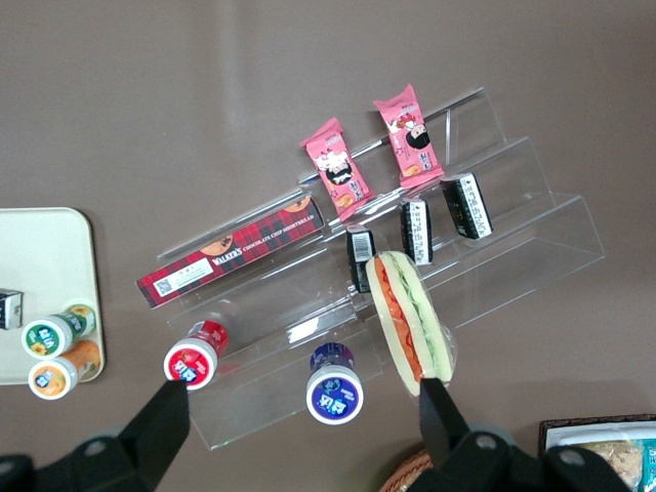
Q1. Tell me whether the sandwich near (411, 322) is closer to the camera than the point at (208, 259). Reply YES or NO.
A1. YES

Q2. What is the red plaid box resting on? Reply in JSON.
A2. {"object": "red plaid box", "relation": "on", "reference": "clear stepped display stand"}

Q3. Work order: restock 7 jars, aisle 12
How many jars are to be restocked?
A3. The work order says to restock 7 jars.

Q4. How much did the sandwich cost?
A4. I can't tell the sandwich's price from the photo.

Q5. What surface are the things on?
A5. They are on a plain, smooth grey-brown surface.

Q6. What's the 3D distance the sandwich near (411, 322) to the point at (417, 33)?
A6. 41.2 cm

